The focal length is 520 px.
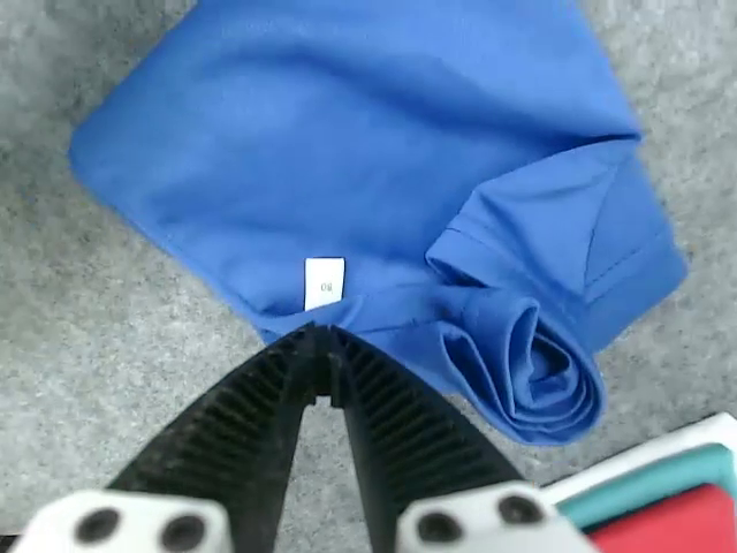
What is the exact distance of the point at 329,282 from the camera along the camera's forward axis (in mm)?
199

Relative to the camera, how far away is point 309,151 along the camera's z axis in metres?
0.184

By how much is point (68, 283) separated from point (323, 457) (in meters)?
0.133

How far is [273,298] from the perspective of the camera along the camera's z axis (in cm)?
20.2

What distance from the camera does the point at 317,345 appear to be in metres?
0.128

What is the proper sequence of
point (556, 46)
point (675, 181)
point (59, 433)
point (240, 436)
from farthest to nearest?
point (59, 433)
point (675, 181)
point (556, 46)
point (240, 436)

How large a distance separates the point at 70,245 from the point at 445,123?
149 mm

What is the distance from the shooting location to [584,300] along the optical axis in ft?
0.673

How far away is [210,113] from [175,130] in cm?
1.3

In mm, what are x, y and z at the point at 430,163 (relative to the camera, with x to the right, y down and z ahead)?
(24, -38, 188)

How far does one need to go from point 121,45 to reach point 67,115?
0.032 metres

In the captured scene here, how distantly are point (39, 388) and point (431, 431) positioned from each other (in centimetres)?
20.4

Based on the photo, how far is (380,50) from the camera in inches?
6.53

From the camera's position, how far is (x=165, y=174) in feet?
0.587

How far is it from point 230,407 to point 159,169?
0.349ft

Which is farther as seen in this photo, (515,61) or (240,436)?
(515,61)

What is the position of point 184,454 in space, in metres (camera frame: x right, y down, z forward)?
(-0.030, 0.032, 0.090)

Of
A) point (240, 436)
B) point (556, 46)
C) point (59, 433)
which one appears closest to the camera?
point (240, 436)

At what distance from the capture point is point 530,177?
187 mm

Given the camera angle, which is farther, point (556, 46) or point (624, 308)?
point (624, 308)

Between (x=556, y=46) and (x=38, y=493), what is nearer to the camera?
(x=556, y=46)

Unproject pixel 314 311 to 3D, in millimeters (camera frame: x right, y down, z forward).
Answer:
(-18, 16, 198)

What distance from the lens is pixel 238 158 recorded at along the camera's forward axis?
18.1 centimetres
